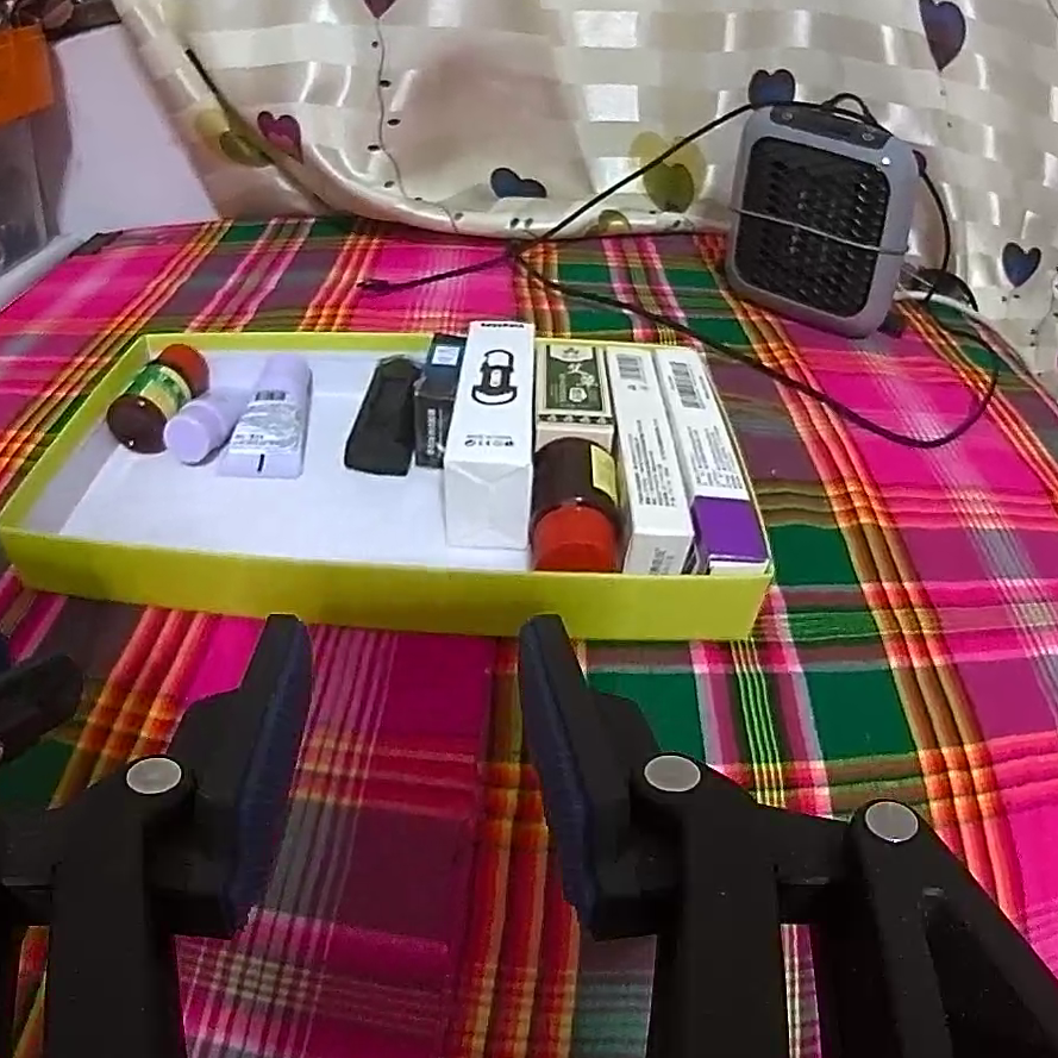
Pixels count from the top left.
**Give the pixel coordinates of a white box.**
(494, 449)

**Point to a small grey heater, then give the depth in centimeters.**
(821, 235), 38cm

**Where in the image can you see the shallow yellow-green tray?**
(381, 580)

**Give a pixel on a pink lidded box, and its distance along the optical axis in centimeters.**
I can't see the pink lidded box here.

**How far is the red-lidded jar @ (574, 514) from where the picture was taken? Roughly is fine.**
24cm from the camera.

